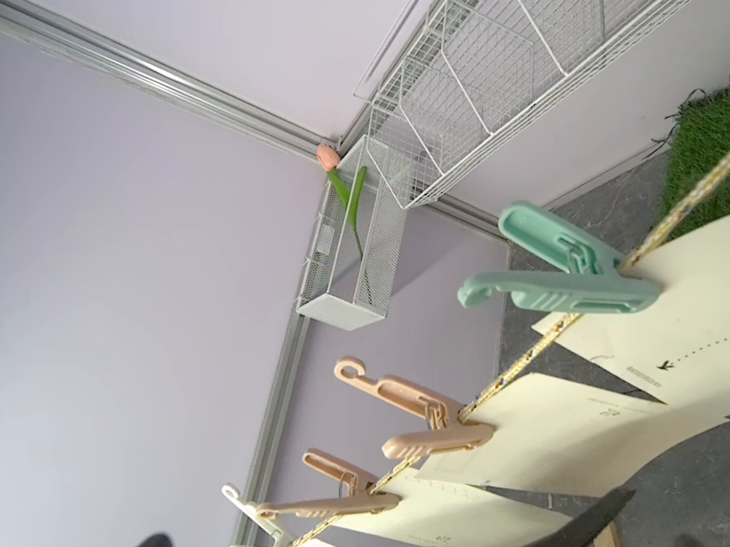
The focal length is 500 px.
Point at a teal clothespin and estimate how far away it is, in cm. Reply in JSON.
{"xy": [588, 287], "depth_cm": 15.7}
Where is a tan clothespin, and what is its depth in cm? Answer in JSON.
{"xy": [359, 503], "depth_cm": 27.6}
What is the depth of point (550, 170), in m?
0.86
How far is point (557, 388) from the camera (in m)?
0.21
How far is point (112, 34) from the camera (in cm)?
78.7
